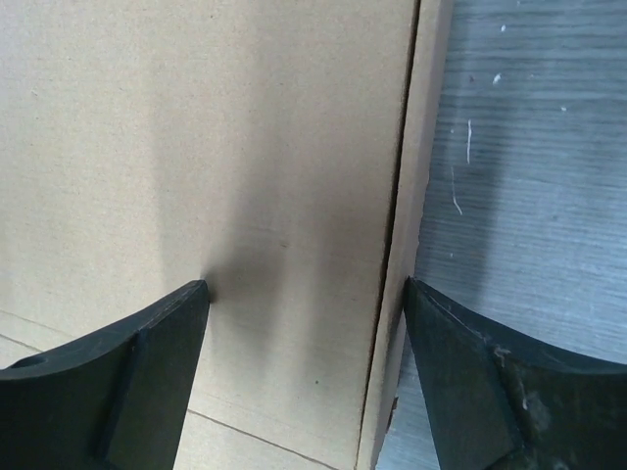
Could you estimate how far the box panel seen at 225,147 is from the camera (cm)? Just the number. -> 13.6
Of the two, the spot at pixel 226,34 and the spot at pixel 571,194, which one is farther back? -> spot at pixel 571,194
5 centimeters — is the spot at pixel 222,74 closer than that to the camera? (Y/N) -> N
Quick one: depth of the spot at pixel 343,48 (cm)? Just the number. -> 11.5
Work out how far the spot at pixel 422,436 is from the camera's viewpoint. Answer in cm. Just the number. -> 19.8
What is the distance between the spot at pixel 499,441 and the spot at pixel 226,34, measured point to point (cm)? Just the number. -> 13.6
Is it the spot at pixel 129,192 or the spot at pixel 499,441 that's farther from the camera? -> spot at pixel 129,192
